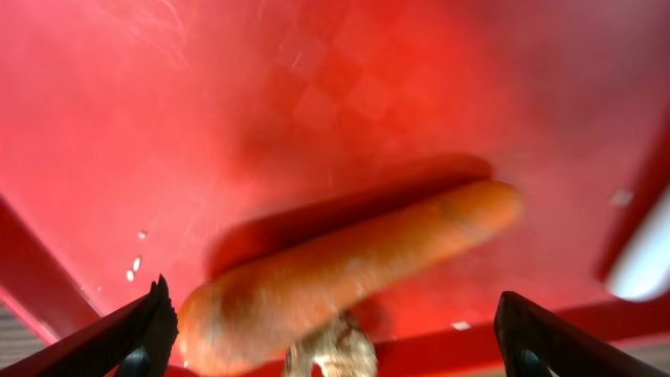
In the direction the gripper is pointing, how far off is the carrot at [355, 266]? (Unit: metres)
0.018 m.
